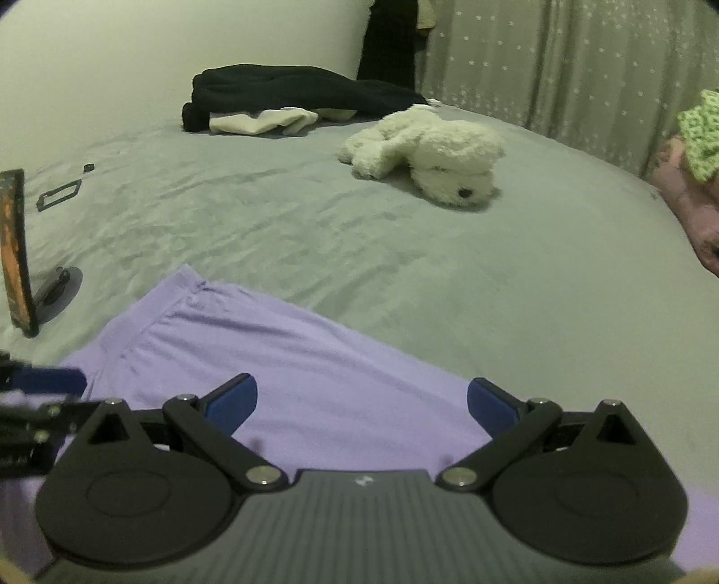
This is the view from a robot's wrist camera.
Please verify whether the lens is less than 0.3 m from the surface at (626, 190). Format: JSON
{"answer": false}
how far is the surface at (144, 365) from the surface at (597, 374) in real life
Give it in metres. Format: JSON
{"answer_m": 0.348}
What's the range from the camera to the surface at (144, 365) in metres? Format: JSON
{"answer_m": 0.195}
Please give distance of the surface at (309, 183) from the surface at (393, 347). Give it in metres. Format: JSON
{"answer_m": 0.297}
How much more distant from the viewpoint is the surface at (309, 183) than the surface at (345, 331) in metres? Format: JSON
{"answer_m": 0.201}
